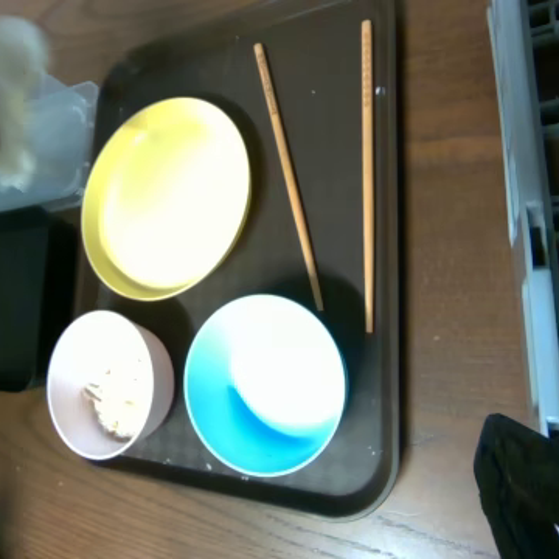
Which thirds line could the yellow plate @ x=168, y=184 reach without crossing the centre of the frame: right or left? left
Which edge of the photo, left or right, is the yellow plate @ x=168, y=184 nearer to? left
